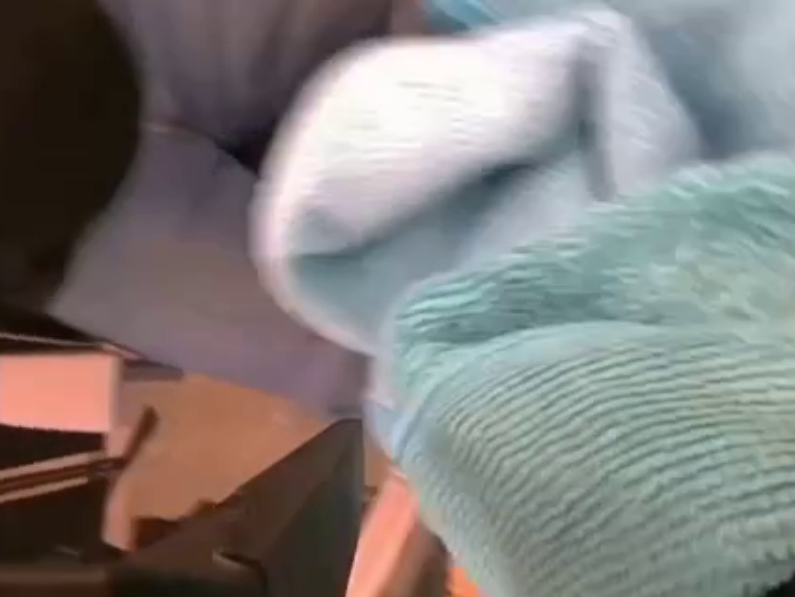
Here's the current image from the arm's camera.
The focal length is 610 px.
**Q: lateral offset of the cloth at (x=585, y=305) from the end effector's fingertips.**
14 millimeters to the right

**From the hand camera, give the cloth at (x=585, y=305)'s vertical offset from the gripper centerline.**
28 millimeters up

